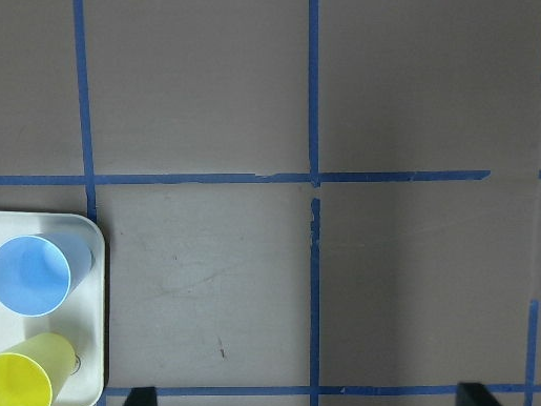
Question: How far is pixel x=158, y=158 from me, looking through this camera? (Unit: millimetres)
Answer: 518 millimetres

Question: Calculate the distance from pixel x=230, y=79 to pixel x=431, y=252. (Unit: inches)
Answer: 11.1 inches

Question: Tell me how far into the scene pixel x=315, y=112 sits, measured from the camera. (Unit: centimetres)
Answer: 51.3 centimetres

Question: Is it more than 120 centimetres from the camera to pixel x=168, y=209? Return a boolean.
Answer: false

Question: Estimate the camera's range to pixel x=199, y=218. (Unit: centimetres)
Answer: 52.4 centimetres

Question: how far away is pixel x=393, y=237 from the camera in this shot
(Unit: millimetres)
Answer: 526 millimetres

